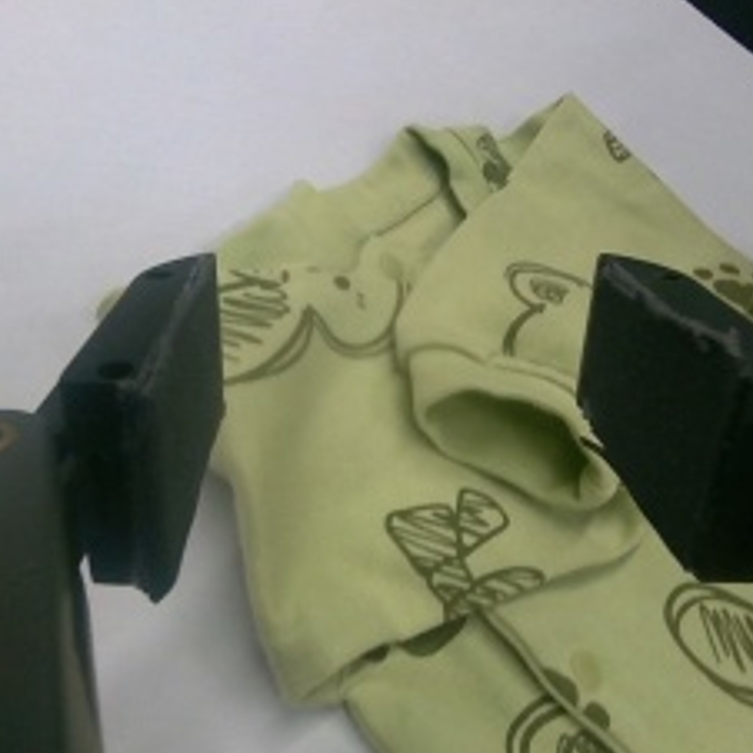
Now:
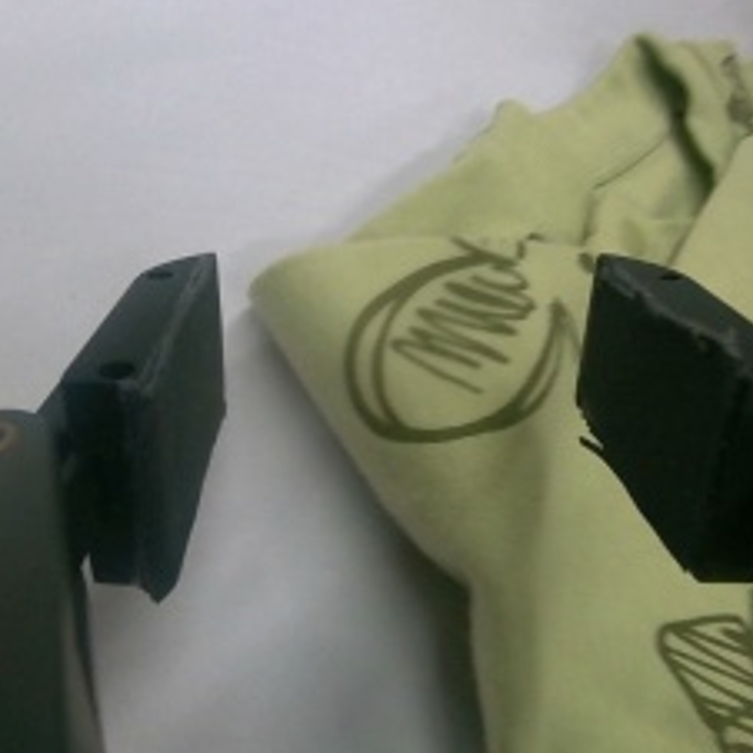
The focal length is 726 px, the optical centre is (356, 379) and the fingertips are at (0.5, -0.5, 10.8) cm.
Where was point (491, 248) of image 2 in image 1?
[261, 275]
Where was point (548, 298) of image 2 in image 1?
[302, 305]
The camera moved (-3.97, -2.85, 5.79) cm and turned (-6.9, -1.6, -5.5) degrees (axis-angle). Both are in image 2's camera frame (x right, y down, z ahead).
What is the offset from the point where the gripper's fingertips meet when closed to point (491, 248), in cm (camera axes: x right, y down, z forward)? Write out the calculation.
In image 1: (261, 275)
Lens distortion: small
Without the rotation = (261, 275) rotated by (6.9, 1.6, 5.5) degrees = (294, 176)
Disparity in x = 294 - 491 = -197 px
Pixels from centre = 294 - 356 = -62 px
Depth = (focal length * move right - pixels from centre * move ahead) / disparity = (726 * (-3.97) - (-62) * 5.79) / (-197) = (-2882.22 - (-358.98)) / (-197) = -2523.24 / (-197) = 12.8 cm
Right of the camera = (x - centre x) * depth / focal length = (491 - 356) * 12.8 / 726 = 2.4 cm
Down from the camera = (y - centre y) * depth / focal length = (248 - 379) * 12.8 / 726 = -2.3 cm
Offset = (right, down, depth) - fingertips = (2.4, -2.3, 12.8) - (0.5, -0.5, 10.8) = (1.9, -1.8, 2.0) cm
Between the fingers? no
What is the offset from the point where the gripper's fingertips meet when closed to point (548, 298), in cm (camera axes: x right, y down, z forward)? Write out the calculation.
In image 1: (302, 305)
Lens distortion: small
Without the rotation = (302, 305) rotated by (6.9, 1.6, 5.5) degrees = (333, 211)
Disparity in x = 333 - 548 = -215 px
Pixels from centre = 333 - 356 = -23 px
Depth = (focal length * move right - pixels from centre * move ahead) / disparity = (726 * (-3.97) - (-23) * 5.79) / (-215) = (-2882.22 - (-133.17)) / (-215) = -2749.05 / (-215) = 12.8 cm
Right of the camera = (x - centre x) * depth / focal length = (548 - 356) * 12.8 / 726 = 3.4 cm
Down from the camera = (y - centre y) * depth / focal length = (298 - 379) * 12.8 / 726 = -1.4 cm
Offset = (right, down, depth) - fingertips = (3.4, -1.4, 12.8) - (0.5, -0.5, 10.8) = (2.9, -0.9, 2.0) cm
Between the fingers? no
